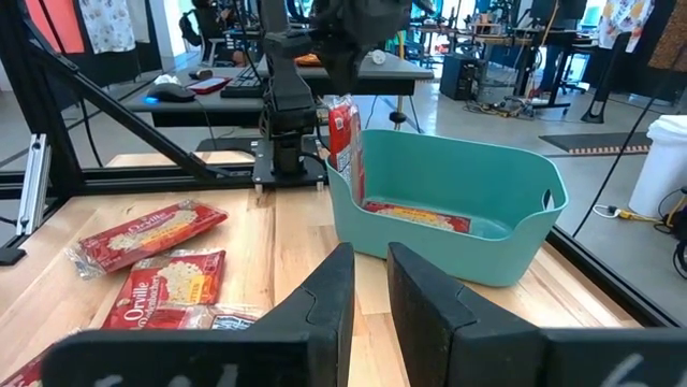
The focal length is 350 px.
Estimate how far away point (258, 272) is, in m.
0.419
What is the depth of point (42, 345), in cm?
32.1
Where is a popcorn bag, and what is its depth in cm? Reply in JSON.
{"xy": [103, 253], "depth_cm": 41.5}
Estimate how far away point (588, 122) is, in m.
3.784
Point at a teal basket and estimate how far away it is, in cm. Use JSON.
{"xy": [492, 184], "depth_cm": 51.2}
